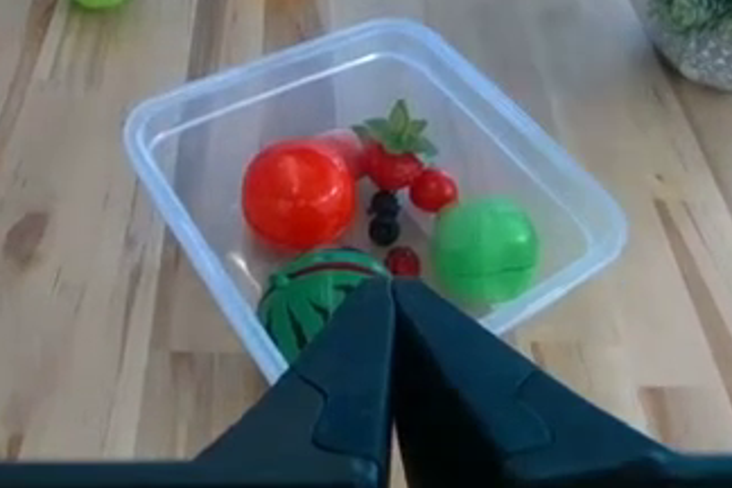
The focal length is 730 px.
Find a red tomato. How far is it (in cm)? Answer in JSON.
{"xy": [297, 193], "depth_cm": 32.7}
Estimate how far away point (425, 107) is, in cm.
44.3
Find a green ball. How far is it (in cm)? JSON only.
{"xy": [491, 245], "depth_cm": 30.2}
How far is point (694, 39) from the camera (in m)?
0.454
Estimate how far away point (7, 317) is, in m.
0.326
